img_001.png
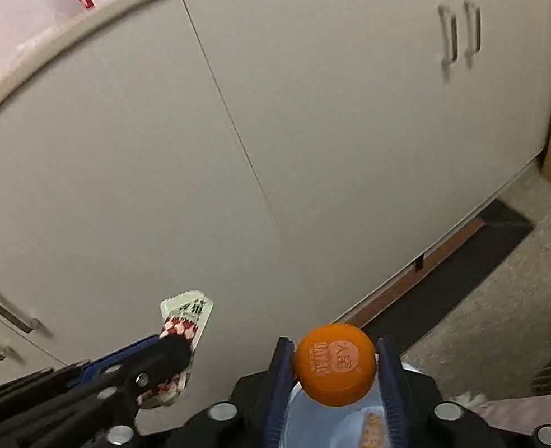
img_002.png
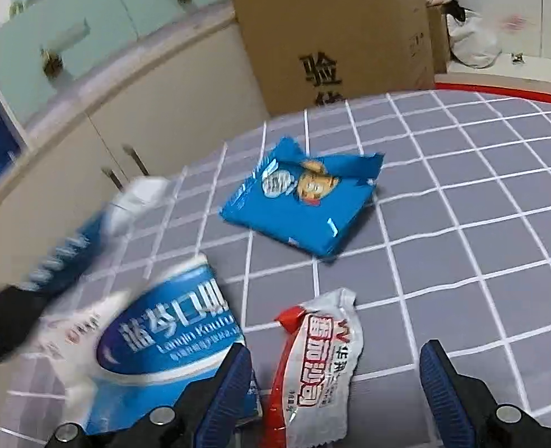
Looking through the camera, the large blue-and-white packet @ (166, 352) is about 15.6 centimeters away.
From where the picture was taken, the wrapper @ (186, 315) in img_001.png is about 17.7 centimeters away.
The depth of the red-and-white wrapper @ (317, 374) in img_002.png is 12.6 centimeters.
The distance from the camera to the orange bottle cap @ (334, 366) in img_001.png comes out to 11.0 centimeters.
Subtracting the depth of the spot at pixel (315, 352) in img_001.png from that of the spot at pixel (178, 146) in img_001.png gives 24.0 centimeters.
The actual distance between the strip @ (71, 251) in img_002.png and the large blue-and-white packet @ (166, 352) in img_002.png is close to 16.6 centimeters.
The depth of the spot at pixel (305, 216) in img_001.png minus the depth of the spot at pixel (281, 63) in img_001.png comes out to 15.1 centimeters.
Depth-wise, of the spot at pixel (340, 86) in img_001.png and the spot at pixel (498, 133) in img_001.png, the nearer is the spot at pixel (340, 86) in img_001.png.
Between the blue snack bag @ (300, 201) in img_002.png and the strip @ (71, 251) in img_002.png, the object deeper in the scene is the strip.
